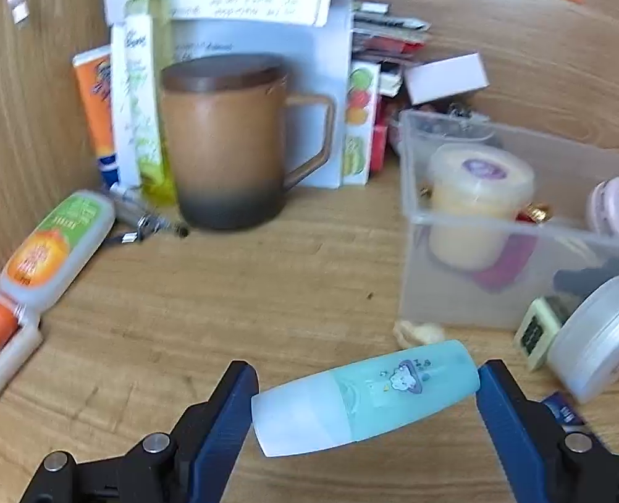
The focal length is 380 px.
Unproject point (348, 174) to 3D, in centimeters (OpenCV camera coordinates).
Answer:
(3.3, -6.8, 32.8)

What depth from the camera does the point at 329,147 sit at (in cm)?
27.3

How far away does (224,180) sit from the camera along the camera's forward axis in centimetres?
24.7

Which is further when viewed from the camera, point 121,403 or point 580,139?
point 580,139

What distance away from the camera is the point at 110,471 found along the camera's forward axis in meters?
0.067

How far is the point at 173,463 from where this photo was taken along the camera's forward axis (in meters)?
0.069

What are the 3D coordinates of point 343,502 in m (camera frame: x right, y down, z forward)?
(0.010, 0.100, 0.127)

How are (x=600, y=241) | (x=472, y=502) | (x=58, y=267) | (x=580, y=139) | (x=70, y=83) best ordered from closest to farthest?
1. (x=472, y=502)
2. (x=600, y=241)
3. (x=58, y=267)
4. (x=70, y=83)
5. (x=580, y=139)

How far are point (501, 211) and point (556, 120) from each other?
26.9 cm

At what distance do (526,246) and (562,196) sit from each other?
7.41 inches

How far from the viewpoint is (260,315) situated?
0.693 feet

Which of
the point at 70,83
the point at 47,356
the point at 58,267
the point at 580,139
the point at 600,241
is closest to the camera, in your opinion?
the point at 600,241

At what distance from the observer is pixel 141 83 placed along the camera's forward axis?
245 millimetres

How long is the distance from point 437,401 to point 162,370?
140mm

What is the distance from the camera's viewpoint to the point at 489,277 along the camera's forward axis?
172 millimetres

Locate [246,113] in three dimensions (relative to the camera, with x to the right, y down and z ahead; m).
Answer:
(-0.041, -0.085, 0.223)

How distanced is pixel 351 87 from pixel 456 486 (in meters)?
0.276

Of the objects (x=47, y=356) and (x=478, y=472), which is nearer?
(x=478, y=472)

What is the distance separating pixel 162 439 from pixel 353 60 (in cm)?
28.0

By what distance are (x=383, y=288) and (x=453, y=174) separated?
0.263 ft

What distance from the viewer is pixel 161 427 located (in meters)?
0.154

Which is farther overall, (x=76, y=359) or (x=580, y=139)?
(x=580, y=139)

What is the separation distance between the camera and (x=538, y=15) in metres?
0.289
